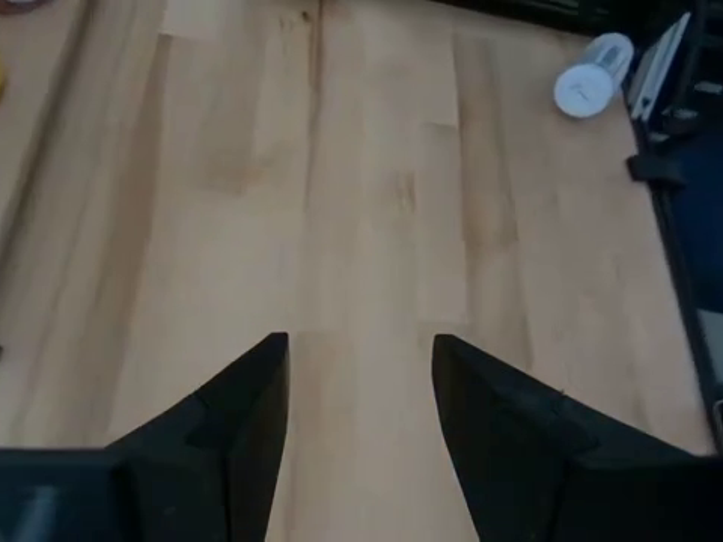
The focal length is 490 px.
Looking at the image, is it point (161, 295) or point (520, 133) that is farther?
point (520, 133)

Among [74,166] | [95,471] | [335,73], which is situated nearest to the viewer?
[95,471]

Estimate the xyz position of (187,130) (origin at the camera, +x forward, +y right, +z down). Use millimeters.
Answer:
(382, -140, -113)

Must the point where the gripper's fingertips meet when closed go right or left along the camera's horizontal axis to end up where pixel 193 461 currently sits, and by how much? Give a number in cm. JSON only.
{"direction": "left", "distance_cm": 2.1}

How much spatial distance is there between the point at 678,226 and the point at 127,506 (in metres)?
0.556

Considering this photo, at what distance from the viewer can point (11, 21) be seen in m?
0.326

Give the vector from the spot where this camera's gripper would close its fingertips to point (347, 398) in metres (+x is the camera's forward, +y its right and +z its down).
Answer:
(0.225, -0.012, 0.067)

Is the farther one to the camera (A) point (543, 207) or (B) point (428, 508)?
(A) point (543, 207)

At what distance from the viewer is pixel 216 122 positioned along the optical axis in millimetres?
392

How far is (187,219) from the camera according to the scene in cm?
35.3

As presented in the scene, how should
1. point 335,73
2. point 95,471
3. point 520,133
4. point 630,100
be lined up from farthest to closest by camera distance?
point 630,100 → point 520,133 → point 335,73 → point 95,471

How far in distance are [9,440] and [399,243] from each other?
295mm

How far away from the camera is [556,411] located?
72 mm

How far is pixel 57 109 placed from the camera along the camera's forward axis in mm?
358

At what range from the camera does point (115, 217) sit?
338 millimetres

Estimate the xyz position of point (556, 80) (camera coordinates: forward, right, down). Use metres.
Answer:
(0.525, 0.203, -0.199)

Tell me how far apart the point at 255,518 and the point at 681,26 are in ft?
2.035

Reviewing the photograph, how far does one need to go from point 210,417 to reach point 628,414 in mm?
406

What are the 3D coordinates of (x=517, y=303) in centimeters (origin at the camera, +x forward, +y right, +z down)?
(40.3, 12.5, 2.6)

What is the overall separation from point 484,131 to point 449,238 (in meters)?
0.127

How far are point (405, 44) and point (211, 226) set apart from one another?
0.914 feet

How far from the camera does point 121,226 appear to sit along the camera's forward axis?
0.337 m

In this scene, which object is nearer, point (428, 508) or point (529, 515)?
point (529, 515)

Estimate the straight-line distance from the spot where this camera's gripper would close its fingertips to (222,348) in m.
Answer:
0.237

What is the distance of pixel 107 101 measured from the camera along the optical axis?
0.373 meters

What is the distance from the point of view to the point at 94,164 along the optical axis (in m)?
0.349

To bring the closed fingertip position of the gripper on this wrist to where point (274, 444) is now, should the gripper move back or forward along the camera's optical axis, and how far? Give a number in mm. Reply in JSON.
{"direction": "back", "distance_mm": 24}
